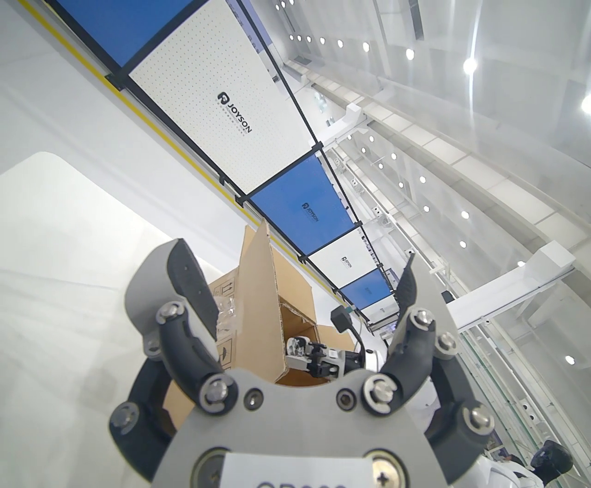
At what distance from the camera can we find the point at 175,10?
1378mm

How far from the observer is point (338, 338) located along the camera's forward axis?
2.094 ft

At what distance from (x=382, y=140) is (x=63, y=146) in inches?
434.57

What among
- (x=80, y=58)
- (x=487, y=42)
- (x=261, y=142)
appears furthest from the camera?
(x=487, y=42)

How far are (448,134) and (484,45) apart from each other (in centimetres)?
291.5

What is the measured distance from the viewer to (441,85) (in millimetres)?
7205

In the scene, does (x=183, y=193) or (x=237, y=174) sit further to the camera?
(x=237, y=174)

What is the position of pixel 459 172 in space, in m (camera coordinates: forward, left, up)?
(7.022, -5.171, 2.353)

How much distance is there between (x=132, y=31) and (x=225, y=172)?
47.54 inches

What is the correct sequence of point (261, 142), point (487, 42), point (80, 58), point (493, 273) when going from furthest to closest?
point (493, 273) > point (487, 42) > point (261, 142) > point (80, 58)

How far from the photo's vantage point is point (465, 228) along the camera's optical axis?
7769 millimetres

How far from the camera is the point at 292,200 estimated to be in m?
2.71

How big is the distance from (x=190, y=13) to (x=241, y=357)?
7.254 ft

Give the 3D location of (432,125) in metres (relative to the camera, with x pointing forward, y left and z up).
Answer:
(8.264, -5.045, 4.593)

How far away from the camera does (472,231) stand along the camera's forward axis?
7591mm

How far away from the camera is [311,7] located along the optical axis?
8343mm

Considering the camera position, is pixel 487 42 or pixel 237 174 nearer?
pixel 237 174

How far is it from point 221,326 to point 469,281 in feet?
31.73

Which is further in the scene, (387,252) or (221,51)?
(387,252)

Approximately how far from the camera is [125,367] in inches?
11.78

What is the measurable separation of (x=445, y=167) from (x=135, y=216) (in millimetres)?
9613

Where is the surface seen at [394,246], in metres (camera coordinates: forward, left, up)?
(9.061, -3.842, -0.082)

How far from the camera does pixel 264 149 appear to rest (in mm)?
2205
